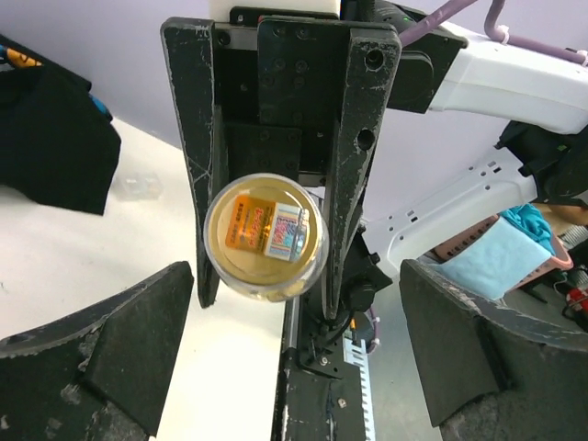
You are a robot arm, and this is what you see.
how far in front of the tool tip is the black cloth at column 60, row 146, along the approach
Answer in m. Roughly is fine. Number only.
0.27
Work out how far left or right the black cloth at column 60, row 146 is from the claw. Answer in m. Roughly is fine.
0.29 left
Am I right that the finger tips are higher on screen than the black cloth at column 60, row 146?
no
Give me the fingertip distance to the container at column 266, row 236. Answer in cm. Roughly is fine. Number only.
4
